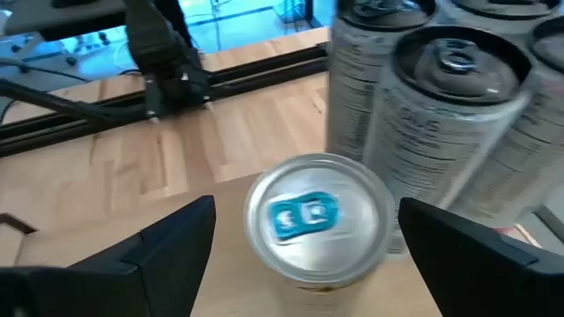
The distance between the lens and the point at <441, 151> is 11.6 centimeters.
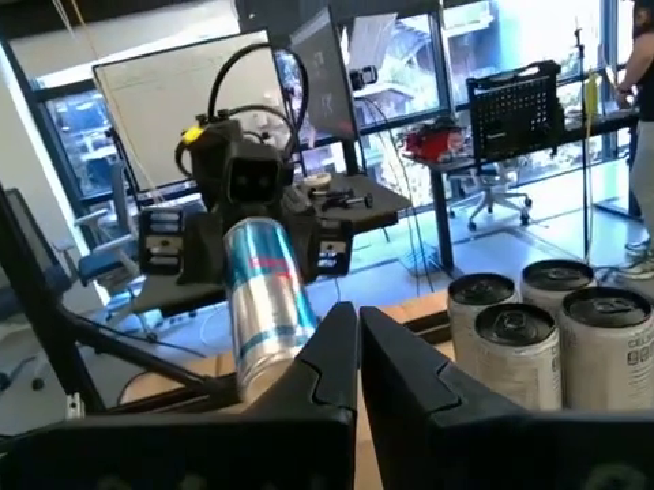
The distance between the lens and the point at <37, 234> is 290.5 centimeters.
